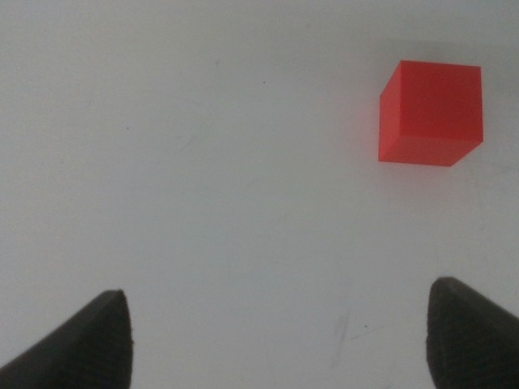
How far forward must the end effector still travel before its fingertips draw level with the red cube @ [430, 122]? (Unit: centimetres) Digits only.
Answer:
18.6
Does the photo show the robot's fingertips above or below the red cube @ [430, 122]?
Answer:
below
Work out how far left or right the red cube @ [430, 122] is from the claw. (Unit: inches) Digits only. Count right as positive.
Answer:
3.7
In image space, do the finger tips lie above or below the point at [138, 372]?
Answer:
above
